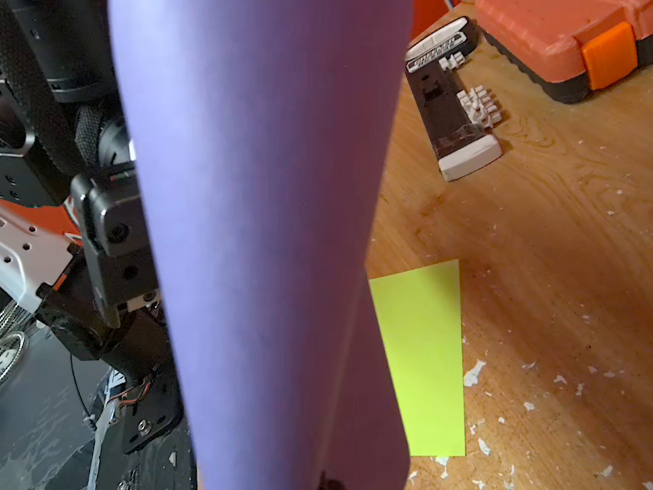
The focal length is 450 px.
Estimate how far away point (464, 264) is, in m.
0.353
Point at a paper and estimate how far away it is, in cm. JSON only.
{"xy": [415, 298], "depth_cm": 36.0}
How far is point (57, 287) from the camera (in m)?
0.405
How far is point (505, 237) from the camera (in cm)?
34.7
